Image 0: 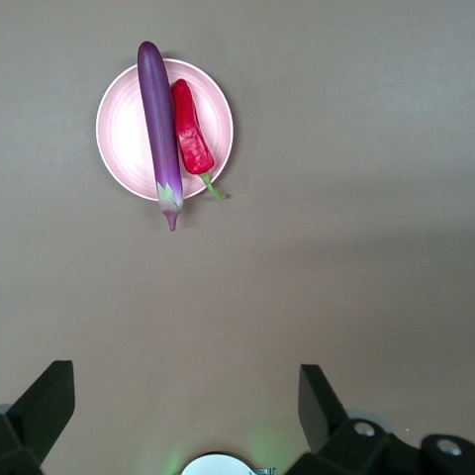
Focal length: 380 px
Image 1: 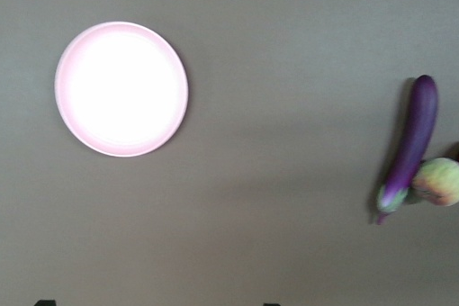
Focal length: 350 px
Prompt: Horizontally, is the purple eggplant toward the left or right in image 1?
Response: Right

